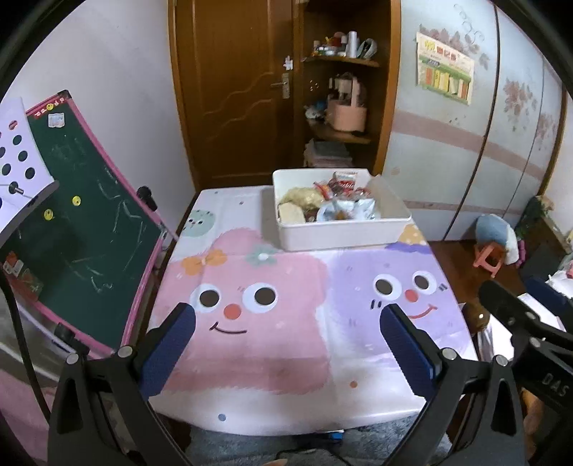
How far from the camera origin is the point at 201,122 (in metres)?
1.391

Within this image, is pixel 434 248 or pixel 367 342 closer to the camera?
pixel 367 342

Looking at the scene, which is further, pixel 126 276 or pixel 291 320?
pixel 126 276

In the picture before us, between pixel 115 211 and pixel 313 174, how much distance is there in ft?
2.045

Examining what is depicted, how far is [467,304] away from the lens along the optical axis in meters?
0.487

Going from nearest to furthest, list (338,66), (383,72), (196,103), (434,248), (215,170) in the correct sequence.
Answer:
(383,72)
(338,66)
(196,103)
(434,248)
(215,170)

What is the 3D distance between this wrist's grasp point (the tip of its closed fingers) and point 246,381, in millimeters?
257

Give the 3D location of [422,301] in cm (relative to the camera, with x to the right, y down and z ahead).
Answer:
(29.0, 12.4, 38.9)

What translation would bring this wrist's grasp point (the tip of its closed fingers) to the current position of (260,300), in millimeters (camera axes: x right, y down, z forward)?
(-47, 74, 279)

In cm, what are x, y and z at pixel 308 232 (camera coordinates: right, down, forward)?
(4.8, -2.2, 44.8)

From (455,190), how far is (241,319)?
149.0cm

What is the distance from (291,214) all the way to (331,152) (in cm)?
102.6

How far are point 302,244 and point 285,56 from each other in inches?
54.37

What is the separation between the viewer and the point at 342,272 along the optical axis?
1.483ft

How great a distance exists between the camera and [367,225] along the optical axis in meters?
0.447

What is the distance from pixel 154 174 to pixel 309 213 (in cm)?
108.4

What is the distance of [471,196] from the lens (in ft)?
3.698

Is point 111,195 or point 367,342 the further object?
point 111,195

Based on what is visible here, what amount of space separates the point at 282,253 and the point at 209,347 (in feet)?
0.837

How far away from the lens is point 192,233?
54.7 centimetres

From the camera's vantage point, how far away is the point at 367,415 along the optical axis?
0.245 meters

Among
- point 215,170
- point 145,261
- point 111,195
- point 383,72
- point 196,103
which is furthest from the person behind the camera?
point 215,170

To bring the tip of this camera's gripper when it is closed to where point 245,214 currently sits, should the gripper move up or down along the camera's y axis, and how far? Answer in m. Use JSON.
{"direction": "up", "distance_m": 0.113}

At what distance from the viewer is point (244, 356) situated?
330 mm

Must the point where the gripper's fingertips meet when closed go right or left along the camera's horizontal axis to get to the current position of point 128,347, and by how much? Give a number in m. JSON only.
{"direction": "left", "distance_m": 0.062}

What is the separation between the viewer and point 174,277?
1.457 ft

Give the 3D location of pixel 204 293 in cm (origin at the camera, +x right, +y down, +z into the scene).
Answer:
(-16.4, 10.2, 41.8)
